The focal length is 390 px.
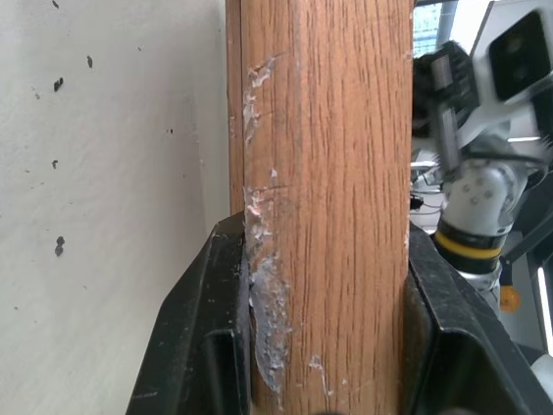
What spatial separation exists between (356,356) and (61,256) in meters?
0.084

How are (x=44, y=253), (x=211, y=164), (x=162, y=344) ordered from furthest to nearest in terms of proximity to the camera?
(x=211, y=164), (x=44, y=253), (x=162, y=344)

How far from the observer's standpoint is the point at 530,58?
0.663 feet

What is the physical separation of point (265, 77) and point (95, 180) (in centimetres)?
7.8

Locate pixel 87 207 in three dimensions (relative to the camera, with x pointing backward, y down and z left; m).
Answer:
(-0.115, 0.000, 0.056)

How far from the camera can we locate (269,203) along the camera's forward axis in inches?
2.53

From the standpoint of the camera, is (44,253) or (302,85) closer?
(302,85)

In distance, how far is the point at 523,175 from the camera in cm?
28.7

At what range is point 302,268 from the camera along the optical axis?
0.064m

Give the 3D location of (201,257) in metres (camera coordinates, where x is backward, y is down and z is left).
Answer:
(-0.073, 0.009, 0.014)

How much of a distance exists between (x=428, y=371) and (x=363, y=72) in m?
0.049

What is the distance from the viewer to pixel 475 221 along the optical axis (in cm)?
31.7

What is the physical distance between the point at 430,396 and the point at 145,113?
0.124 metres

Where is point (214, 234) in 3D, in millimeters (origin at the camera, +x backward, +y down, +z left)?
(-79, 6, 13)

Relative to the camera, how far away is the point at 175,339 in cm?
5.9

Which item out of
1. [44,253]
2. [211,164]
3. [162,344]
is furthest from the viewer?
[211,164]

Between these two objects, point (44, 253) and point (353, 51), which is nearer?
point (353, 51)

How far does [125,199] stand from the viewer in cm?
12.9

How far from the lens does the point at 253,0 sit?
6.2 centimetres

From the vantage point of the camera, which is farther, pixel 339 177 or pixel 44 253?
pixel 44 253

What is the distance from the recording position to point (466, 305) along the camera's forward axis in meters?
0.062

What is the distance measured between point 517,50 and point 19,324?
253mm
